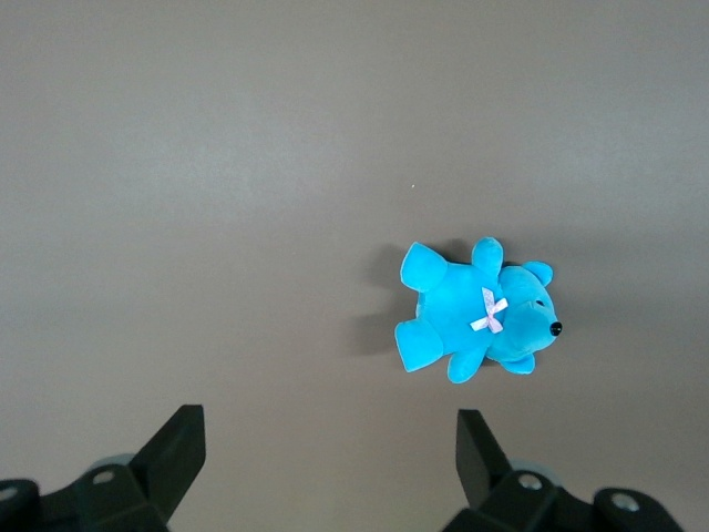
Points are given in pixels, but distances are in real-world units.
Report the point-to-point distance between the spot at pixel (x=265, y=274) and the spot at pixel (x=135, y=198). 7.4 inches.
What's the depth to the spot at pixel (x=265, y=274)? 21.7 inches.
is the spot at pixel (x=285, y=452) behind the spot at pixel (x=604, y=160) depth-wise Yes.
